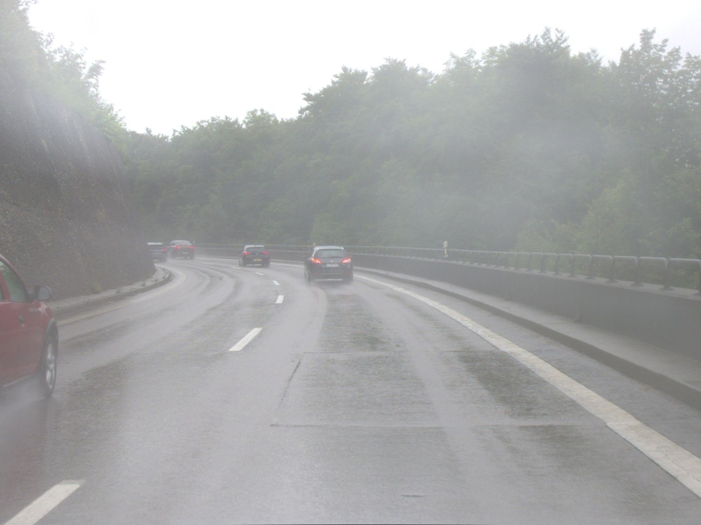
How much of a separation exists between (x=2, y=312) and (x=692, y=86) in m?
33.6

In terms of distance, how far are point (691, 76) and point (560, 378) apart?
29474 millimetres

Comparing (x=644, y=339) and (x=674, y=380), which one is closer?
(x=674, y=380)

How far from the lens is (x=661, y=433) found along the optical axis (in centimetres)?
1198

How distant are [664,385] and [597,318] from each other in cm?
929

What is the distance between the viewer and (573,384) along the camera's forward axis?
51.8 feet

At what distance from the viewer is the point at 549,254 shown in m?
60.8

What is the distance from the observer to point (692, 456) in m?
10.7

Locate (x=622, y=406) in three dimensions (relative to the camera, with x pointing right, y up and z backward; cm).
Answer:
(250, -131, -1379)

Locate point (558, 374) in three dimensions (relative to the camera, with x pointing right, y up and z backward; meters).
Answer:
(2.37, -1.26, -17.09)

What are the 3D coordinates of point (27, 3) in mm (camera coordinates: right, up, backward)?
(-9902, 7904, -45991)

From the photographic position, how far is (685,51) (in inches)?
1709

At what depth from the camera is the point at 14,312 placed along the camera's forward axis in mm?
12856

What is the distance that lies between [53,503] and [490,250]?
65017 mm

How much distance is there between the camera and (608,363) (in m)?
18.2

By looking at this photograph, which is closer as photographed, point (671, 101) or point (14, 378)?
point (14, 378)

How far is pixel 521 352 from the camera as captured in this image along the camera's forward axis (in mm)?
20715

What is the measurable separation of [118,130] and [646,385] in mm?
50998

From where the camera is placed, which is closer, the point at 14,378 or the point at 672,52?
the point at 14,378

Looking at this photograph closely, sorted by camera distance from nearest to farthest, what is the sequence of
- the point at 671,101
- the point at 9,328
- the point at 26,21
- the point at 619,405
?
the point at 9,328, the point at 619,405, the point at 26,21, the point at 671,101

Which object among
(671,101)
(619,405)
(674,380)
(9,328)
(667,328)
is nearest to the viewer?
(9,328)

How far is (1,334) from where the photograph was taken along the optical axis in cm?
1214

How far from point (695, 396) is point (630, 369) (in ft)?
10.9
